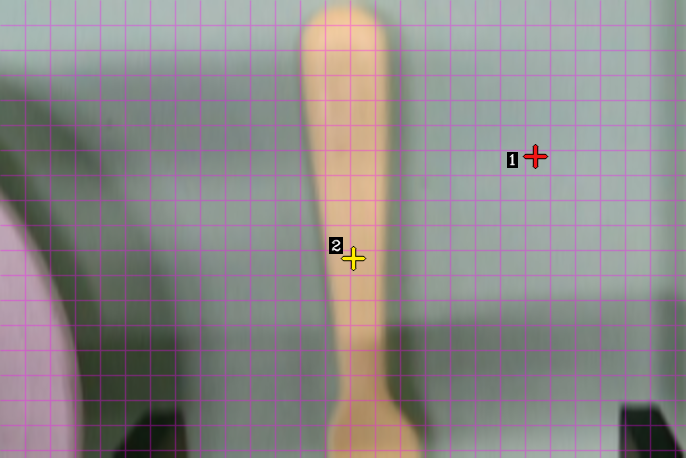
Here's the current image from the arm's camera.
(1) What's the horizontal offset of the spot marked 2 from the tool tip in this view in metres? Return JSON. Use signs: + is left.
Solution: {"left_m": 0.016}
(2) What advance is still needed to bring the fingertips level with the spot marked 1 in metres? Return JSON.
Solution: {"estimate_m": 0.051}
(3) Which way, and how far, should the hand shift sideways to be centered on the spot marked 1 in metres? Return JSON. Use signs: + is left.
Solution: {"left_m": -0.032}
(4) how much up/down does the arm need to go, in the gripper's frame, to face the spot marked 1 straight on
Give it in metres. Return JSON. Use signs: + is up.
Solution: {"up_m": 0.049}
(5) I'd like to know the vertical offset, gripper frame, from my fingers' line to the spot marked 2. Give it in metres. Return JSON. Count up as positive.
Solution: {"up_m": 0.023}
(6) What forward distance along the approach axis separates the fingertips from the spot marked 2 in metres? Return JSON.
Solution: {"estimate_m": 0.048}
